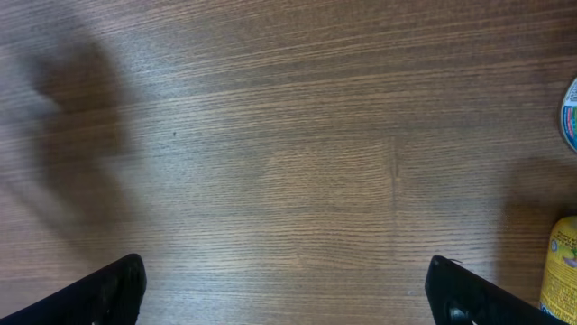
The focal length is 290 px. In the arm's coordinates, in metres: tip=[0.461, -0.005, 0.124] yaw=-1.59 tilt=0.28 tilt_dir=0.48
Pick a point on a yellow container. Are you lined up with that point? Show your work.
Yellow container: at (557, 303)
Where the gripper would land: (309, 175)
Error right in the image: about 0.157 m
Error up in the image: about -0.066 m
Image right, in the arm's axes = (cos(yaw), sin(yaw)) = (cos(-1.59), sin(-1.59)) = (-0.019, -1.000)
Image up, in the arm's axes = (-sin(yaw), cos(yaw)) = (1.000, -0.019)
Move = error right * image right + error up * image up = 0.157 * (-0.019, -1.000) + (-0.066) * (1.000, -0.019) = (-0.069, -0.156) m
Target = tip + move = (0.461, -0.005) + (-0.069, -0.156) = (0.392, -0.161) m
Distance to move = sqrt((-0.069)^2 + (-0.156)^2) = 0.171 m
Lined up (within 0.02 m)? 0.171 >= 0.02, so no
